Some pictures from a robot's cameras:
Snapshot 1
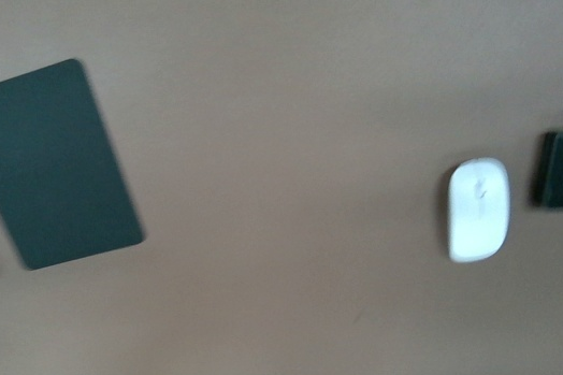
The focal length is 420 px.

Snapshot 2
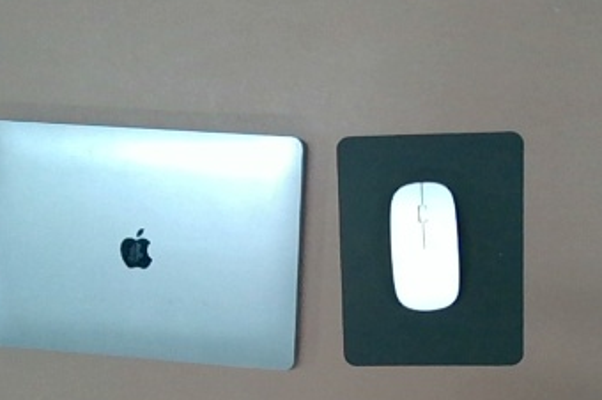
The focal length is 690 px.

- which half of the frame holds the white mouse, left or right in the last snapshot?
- Right
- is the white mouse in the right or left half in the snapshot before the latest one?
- Right
